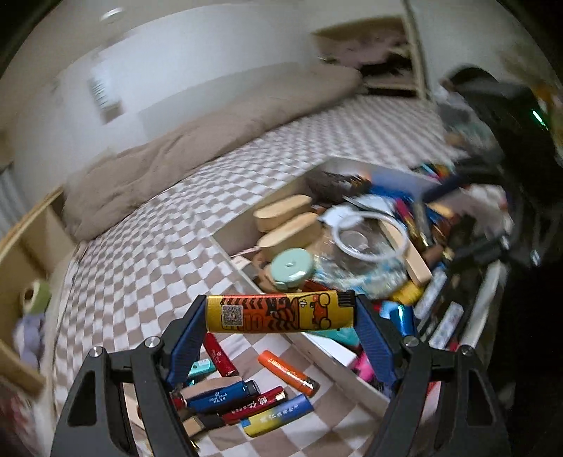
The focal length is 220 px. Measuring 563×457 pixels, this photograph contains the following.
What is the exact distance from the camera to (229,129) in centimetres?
91.7

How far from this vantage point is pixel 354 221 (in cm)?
24.9

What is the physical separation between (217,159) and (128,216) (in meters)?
0.478

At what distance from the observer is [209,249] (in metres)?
0.454

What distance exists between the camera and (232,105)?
979 millimetres

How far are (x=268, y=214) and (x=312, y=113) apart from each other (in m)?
1.049

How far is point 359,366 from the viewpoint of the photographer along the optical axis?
15.0 cm

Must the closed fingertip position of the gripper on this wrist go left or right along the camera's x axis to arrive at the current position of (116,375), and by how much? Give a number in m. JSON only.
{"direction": "left", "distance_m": 0.064}

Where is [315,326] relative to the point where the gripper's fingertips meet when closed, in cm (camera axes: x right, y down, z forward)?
(1.9, 0.9, -2.6)

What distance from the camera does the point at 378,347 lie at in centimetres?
7.7

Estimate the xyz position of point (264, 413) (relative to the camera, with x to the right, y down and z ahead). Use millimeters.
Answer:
(-16, 186, 178)

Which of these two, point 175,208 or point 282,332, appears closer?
point 282,332

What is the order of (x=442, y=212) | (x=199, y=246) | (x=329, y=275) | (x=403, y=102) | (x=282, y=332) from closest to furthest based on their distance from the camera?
(x=282, y=332)
(x=329, y=275)
(x=442, y=212)
(x=199, y=246)
(x=403, y=102)

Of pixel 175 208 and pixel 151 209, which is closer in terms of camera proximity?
pixel 175 208

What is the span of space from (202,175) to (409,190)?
77.1 centimetres

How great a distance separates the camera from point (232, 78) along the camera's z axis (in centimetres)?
103.7

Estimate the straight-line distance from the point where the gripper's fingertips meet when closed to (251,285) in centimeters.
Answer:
7.9

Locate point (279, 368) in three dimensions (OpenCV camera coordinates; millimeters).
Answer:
(0, 151, 224)

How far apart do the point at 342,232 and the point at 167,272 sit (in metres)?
0.382

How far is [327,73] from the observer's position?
110.3 centimetres

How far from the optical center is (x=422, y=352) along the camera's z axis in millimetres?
62

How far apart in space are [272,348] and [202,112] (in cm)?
128.1

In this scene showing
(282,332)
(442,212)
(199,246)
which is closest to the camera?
(282,332)

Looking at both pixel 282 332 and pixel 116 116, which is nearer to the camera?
pixel 282 332

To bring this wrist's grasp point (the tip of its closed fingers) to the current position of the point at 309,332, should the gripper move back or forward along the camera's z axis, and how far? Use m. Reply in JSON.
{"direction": "forward", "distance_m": 0.066}

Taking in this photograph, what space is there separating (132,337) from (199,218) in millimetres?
358

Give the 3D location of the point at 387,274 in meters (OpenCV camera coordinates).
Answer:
(0.104, 0.032, 0.187)
